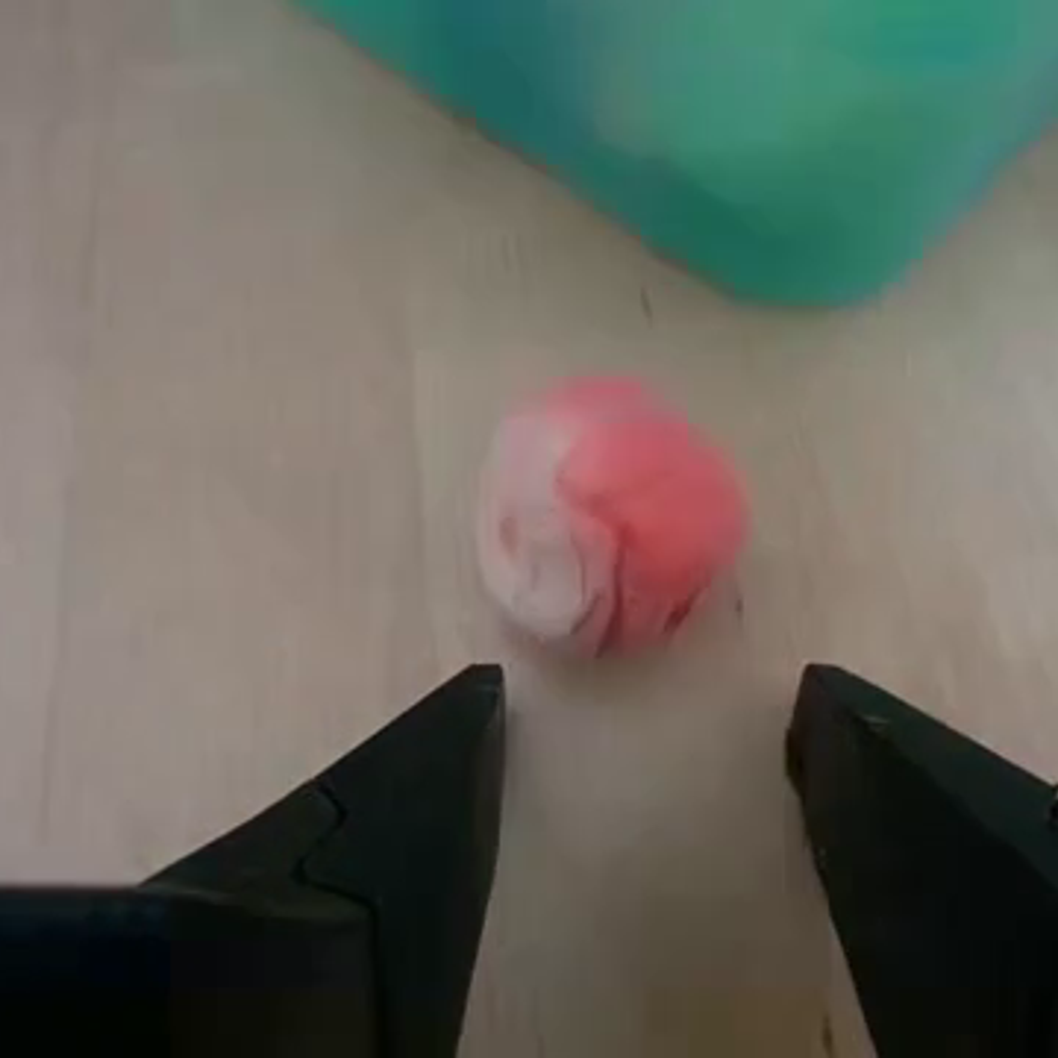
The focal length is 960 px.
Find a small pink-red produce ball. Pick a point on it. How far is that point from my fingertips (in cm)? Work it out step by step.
Where the fingertips would meet: pixel (643, 705), depth ~ 11.0 cm
Small pink-red produce ball: pixel (609, 515), depth ~ 9.7 cm
Ahead = object depth - fingertip depth = 9.7 - 11.0 = -1.3 cm
Right of the fingertips ~ -0.5 cm
Down from the fingertips ~ -2.1 cm
Straight-line distance = sqrt(ahead**2 + right**2 + down**2) = sqrt((-1.3)**2 + (-0.5)**2 + (-2.1)**2) = 2.5 cm
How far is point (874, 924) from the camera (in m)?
0.082
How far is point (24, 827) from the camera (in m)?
0.108
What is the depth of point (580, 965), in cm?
10.0
